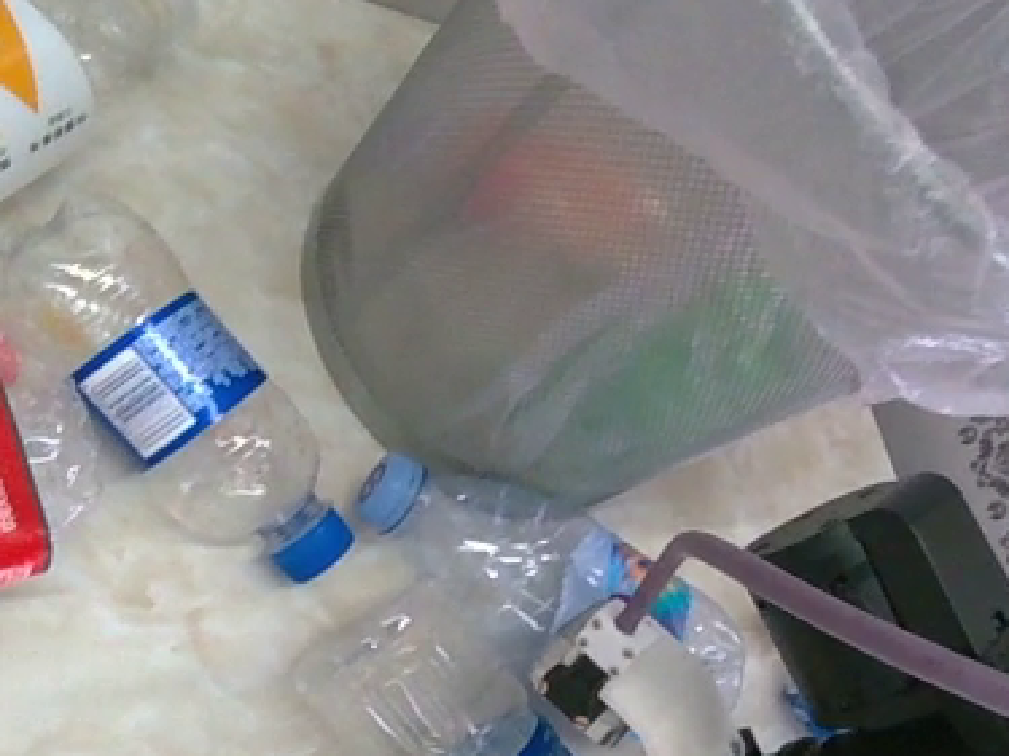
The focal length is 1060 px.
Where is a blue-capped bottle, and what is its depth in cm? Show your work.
Location: (87, 294)
Endpoints: (36, 229), (315, 577)
Size in pixels = √((315 - 36)² + (577 - 229)²) = 446 px
Physical size ≈ 15.5 cm
Distance from the camera = focal length · physical size / size in pixels = 1060 · 15.5 / 446 = 36.8 cm
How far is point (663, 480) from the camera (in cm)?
60.2
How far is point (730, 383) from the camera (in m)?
0.405
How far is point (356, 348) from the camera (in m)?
0.459
